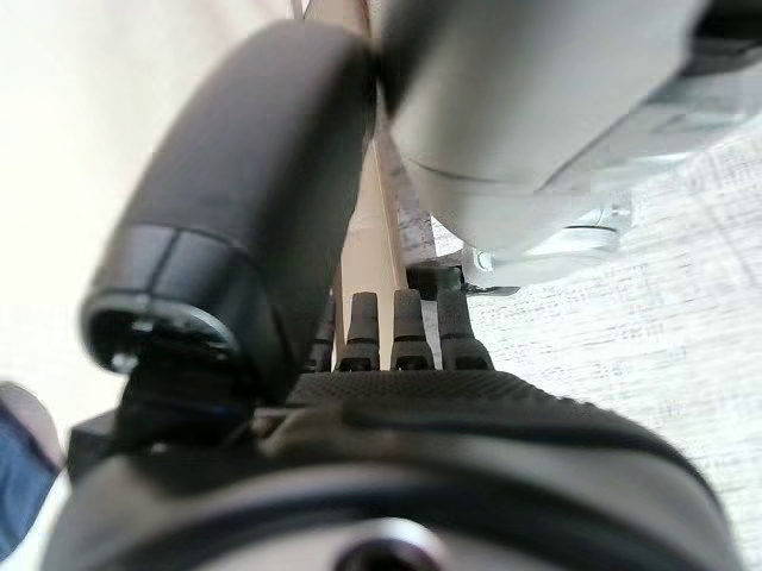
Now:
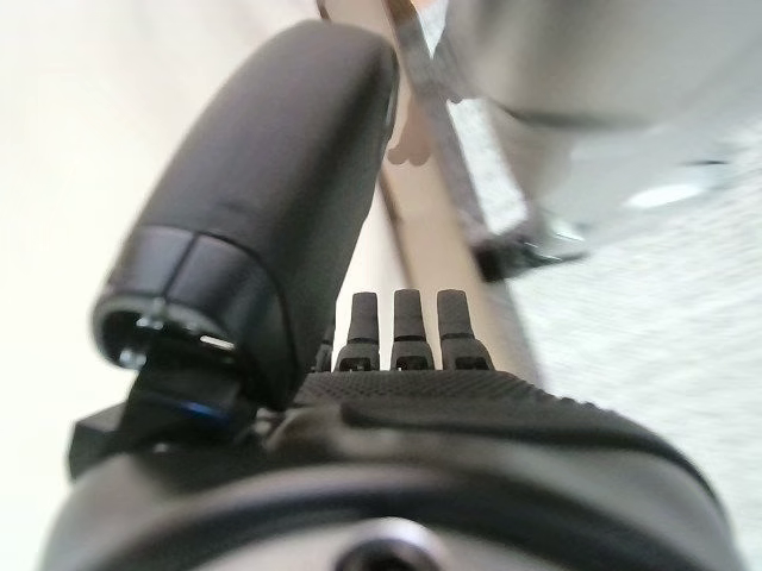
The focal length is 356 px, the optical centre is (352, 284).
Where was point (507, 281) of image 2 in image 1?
hidden
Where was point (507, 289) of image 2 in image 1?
hidden
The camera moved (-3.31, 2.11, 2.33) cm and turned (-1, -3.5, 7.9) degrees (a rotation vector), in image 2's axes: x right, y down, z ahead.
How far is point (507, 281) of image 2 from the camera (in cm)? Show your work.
Match in image 1: hidden, so can't triangulate
Depth ≈ 56.9 cm
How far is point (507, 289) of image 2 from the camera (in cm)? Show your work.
Match in image 1: hidden, so can't triangulate
Depth ≈ 56.9 cm
